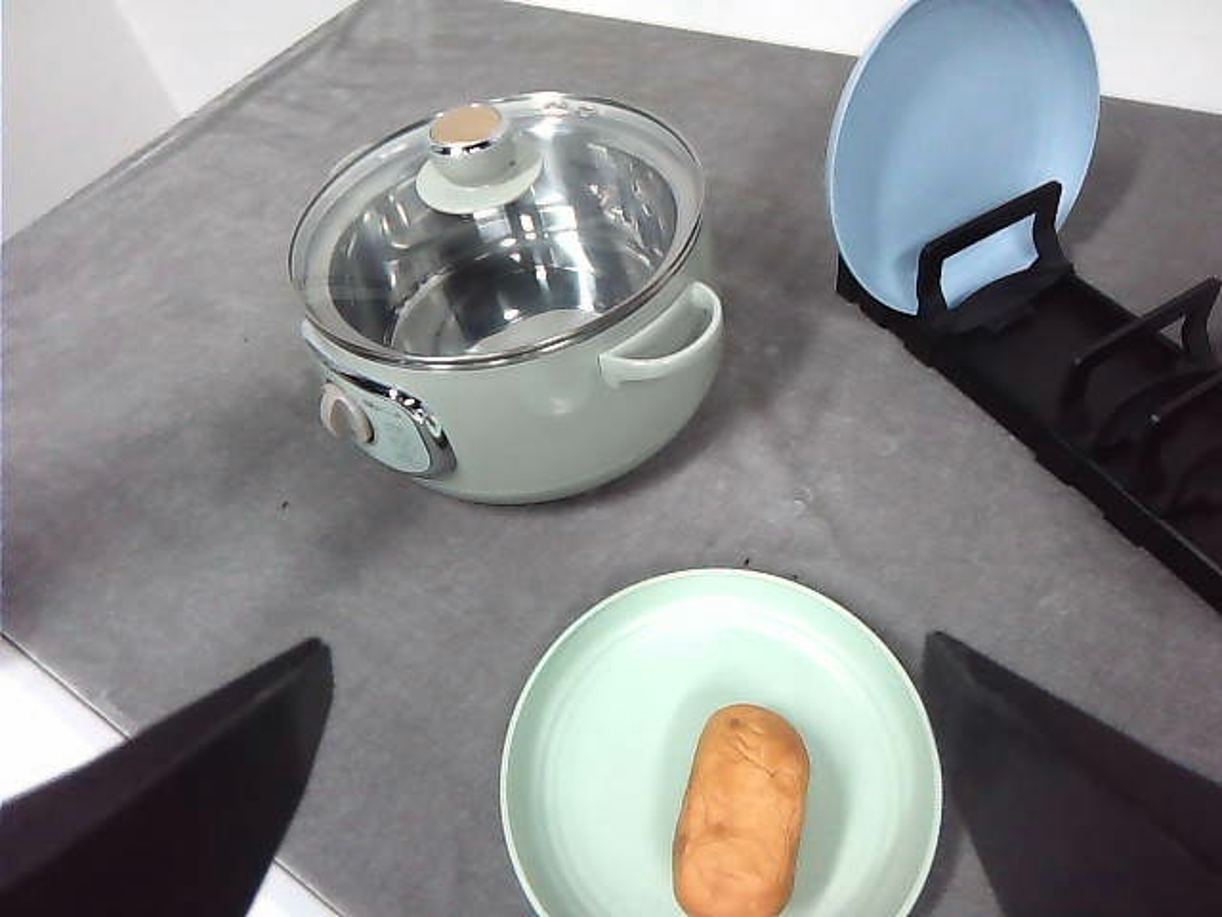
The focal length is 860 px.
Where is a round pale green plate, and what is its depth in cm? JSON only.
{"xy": [594, 726], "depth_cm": 43.3}
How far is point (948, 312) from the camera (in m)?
0.546
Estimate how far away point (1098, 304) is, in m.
0.548
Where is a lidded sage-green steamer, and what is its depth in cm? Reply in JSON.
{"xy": [501, 308], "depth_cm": 58.2}
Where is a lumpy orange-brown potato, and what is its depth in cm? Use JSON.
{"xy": [743, 809], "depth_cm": 35.8}
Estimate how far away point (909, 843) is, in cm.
37.6
